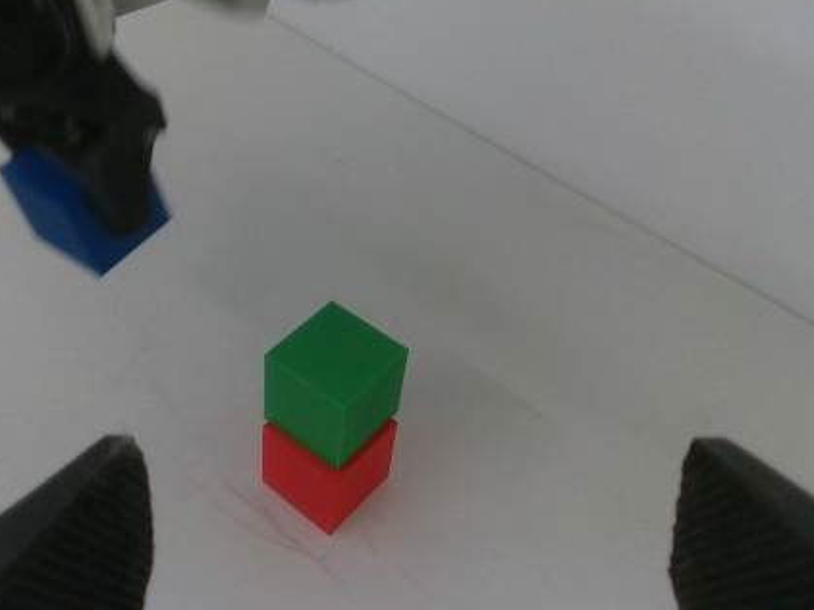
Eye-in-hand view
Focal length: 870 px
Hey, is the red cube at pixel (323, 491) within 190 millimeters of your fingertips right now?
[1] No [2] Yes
1
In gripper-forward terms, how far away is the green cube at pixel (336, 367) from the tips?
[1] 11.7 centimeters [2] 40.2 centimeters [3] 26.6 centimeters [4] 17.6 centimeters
3
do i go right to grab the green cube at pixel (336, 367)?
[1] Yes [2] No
2
